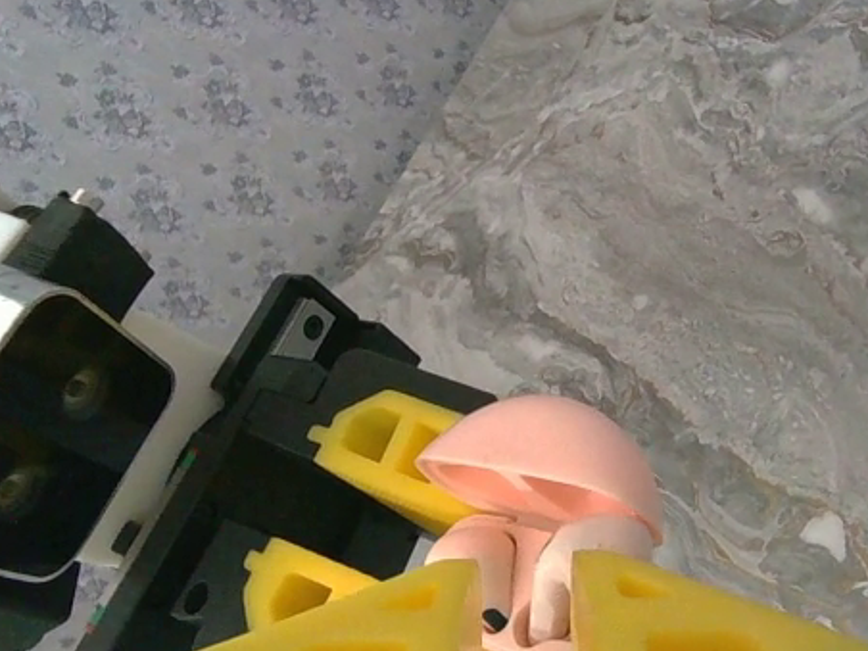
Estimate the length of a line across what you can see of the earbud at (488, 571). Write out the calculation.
Physical size ≈ 1.5 cm
Opposite edges: (452, 530), (511, 598)
Apparent size = sqrt((511 - 452)^2 + (598 - 530)^2) = 90 px
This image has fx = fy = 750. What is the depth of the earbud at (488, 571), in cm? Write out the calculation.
Depth = focal length * physical size / apparent size = 750 * 1.5 / 90 = 12.5 cm
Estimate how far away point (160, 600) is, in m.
0.148
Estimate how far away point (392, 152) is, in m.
0.776
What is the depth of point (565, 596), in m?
0.116
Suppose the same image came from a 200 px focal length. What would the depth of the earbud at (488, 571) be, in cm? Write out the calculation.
Depth = focal length * physical size / apparent size = 200 * 1.5 / 90 = 3.3 cm
